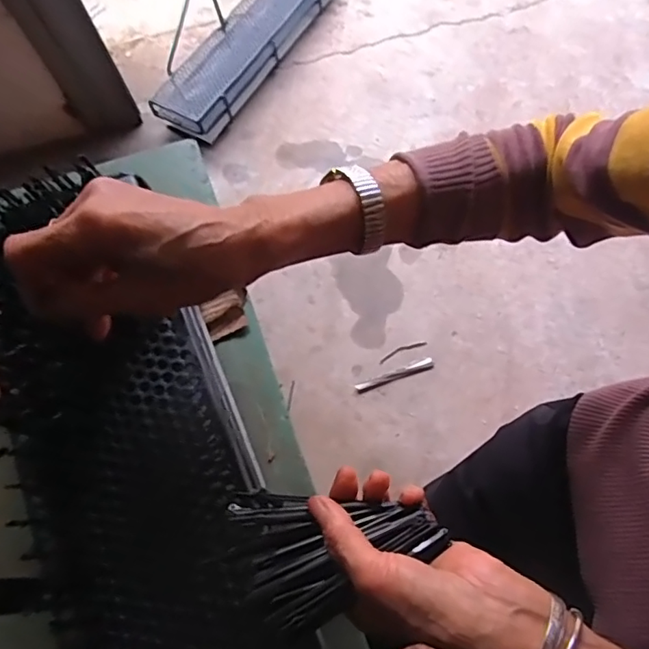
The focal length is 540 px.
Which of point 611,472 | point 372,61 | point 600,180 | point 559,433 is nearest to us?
point 600,180

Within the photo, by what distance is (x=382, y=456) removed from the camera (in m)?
1.029

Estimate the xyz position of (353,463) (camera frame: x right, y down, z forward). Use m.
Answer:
(0.057, 0.264, 1.009)

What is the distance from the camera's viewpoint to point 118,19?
1.734 m

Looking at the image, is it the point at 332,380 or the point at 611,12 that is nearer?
the point at 332,380

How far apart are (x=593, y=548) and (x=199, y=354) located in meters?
0.349

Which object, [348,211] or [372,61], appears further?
[372,61]

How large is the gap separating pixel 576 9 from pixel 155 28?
1.235 metres

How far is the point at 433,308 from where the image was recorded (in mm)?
1219

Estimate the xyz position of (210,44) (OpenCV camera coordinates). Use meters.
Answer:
(-0.278, -0.703, 1.511)

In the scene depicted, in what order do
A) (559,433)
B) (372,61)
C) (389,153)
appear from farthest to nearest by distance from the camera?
(372,61), (389,153), (559,433)

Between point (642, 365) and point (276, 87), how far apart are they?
114.2 centimetres

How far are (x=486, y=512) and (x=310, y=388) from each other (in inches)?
27.96

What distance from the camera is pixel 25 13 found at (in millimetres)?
1221

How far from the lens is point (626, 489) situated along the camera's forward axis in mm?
377

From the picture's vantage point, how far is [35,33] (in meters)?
1.255

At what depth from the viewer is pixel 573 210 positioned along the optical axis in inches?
14.20

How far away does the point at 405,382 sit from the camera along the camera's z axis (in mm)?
1119

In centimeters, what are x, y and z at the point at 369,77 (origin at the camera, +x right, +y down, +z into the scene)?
(13.2, -66.8, 155.8)

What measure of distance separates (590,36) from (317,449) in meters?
1.417

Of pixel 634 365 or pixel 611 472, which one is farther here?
pixel 634 365

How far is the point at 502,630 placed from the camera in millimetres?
253

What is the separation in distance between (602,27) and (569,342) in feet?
3.426
